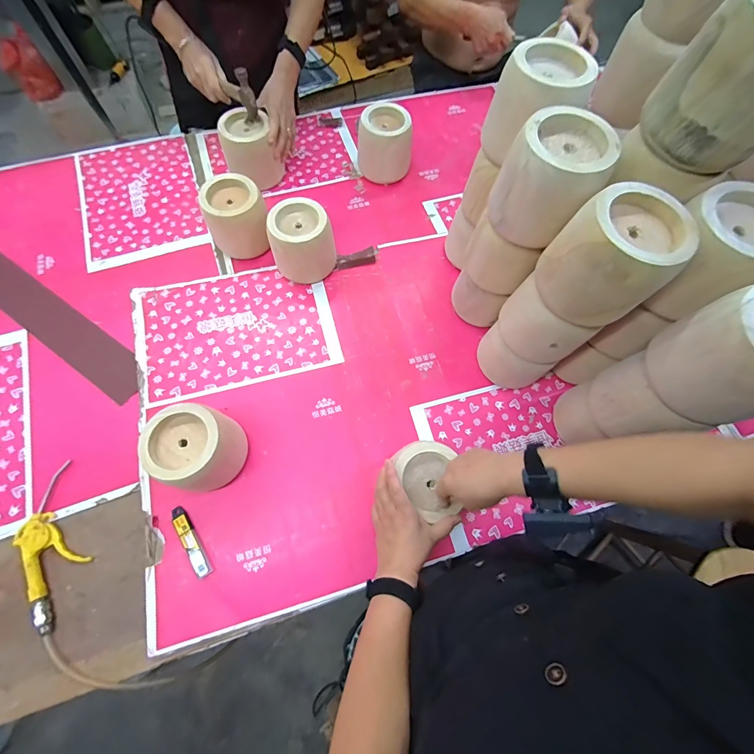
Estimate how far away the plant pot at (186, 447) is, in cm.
59.3
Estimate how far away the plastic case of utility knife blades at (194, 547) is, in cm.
59.5
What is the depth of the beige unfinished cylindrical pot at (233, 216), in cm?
77.5
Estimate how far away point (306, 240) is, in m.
0.694
